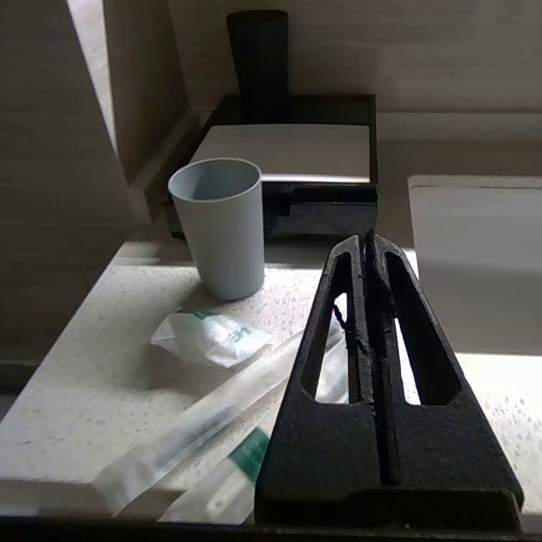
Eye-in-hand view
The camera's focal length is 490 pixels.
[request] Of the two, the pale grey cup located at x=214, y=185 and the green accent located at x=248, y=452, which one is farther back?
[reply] The farther one is the pale grey cup.
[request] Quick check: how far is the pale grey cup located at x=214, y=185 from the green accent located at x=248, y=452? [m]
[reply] Approximately 0.234 metres.
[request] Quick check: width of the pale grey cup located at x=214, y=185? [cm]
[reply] Best guess: 6.5 centimetres.
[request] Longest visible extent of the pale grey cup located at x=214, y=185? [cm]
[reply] Probably 12.4 centimetres.
